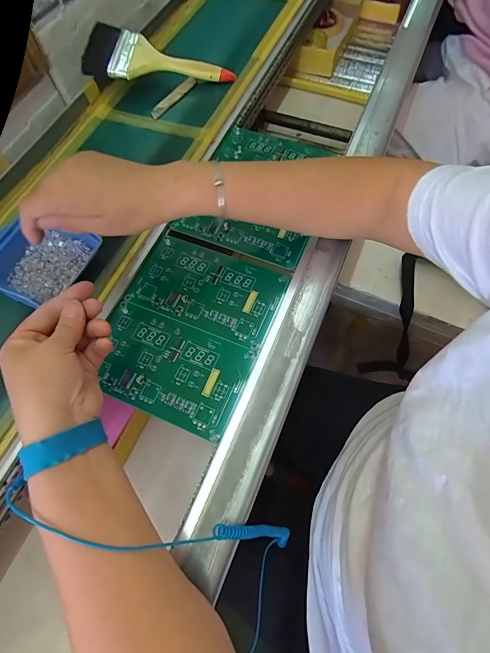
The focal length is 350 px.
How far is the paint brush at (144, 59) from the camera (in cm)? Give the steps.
Edges: (86, 45), (234, 82)
Real span parallel to the image plane ≈ 24.3 cm
Span in the image = sqrt((234 - 86)^2 + (82 - 45)^2) = 153 px
Distance from the camera = focal length * real span / span in the image = 350 * 24.3 / 153 = 55.6 cm
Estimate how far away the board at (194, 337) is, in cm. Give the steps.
Edges: (221, 252), (149, 413)
Real span parallel to the image plane ≈ 19.8 cm
Span in the image = sqrt((221 - 149)^2 + (413 - 252)^2) = 176 px
Distance from the camera = focal length * real span / span in the image = 350 * 19.8 / 176 = 39.4 cm
